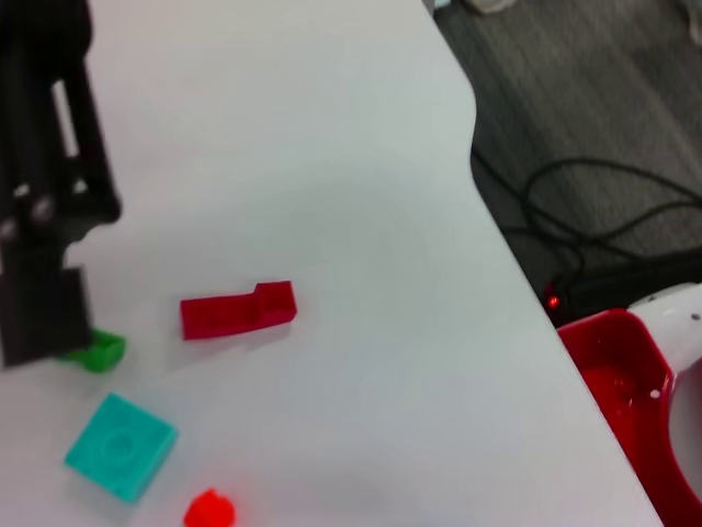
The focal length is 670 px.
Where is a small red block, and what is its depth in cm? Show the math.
Pixel: (211, 509)
Opposite edges: (189, 507), (233, 507)
Apparent span = 233 - 189 = 44 px
Real span ≈ 1.6 cm
Distance = focal length · real span / apparent span = 670 · 1.6 / 44 = 24.4 cm
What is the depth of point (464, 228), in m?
0.313
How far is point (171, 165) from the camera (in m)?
0.332
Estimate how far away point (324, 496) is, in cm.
26.3
